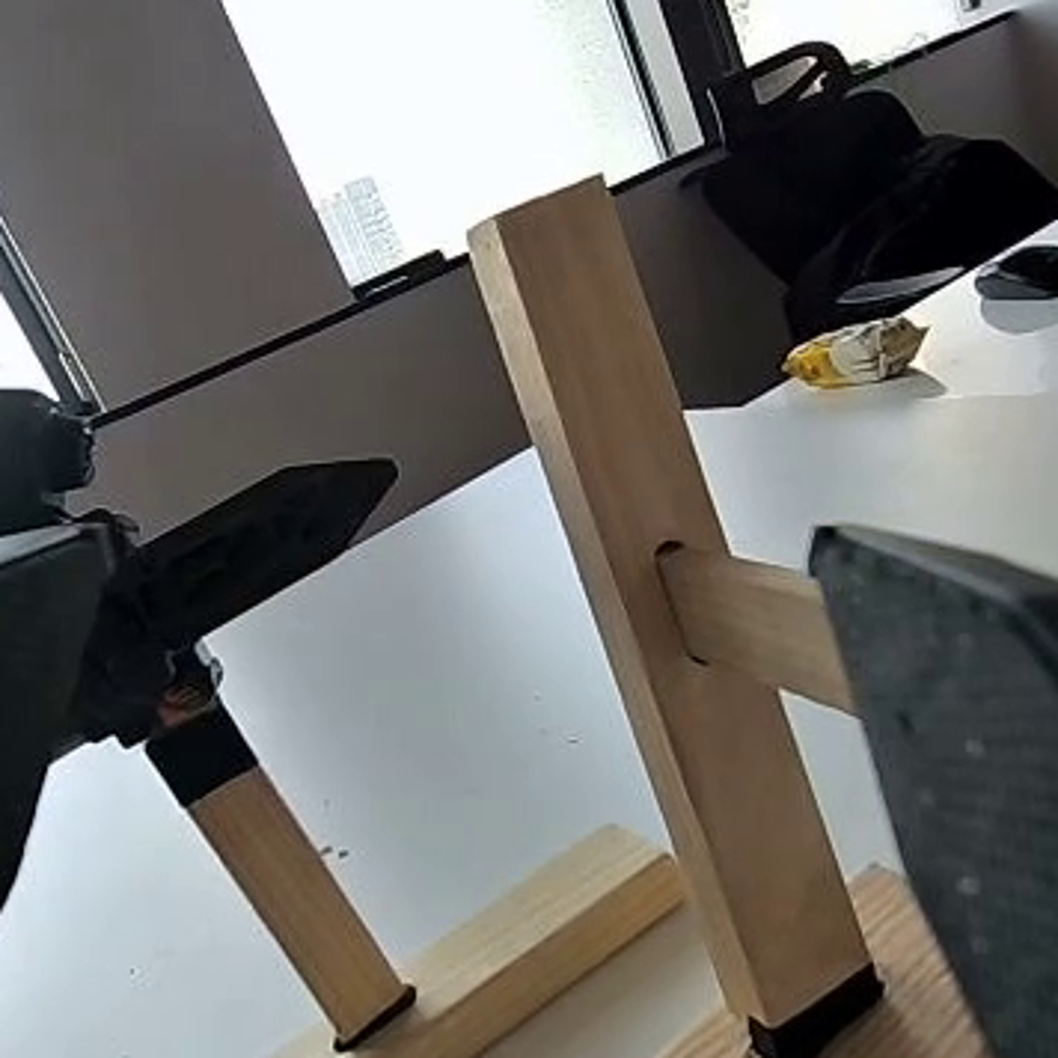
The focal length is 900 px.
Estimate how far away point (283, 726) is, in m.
0.576
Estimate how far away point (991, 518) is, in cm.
45.5
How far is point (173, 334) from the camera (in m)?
1.457
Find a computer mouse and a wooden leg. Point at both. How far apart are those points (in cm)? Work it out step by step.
Computer mouse: at (1041, 271), depth ≈ 75.0 cm
Wooden leg: at (560, 286), depth ≈ 22.1 cm
Difference in the image plane ≈ 46.7 cm
Depth difference = 75.0 - 22.1 = 52.9 cm
Distance = sqrt(difference in the image plane^2 + depth difference^2) = sqrt(46.7^2 + 52.9^2) = 70.6 cm
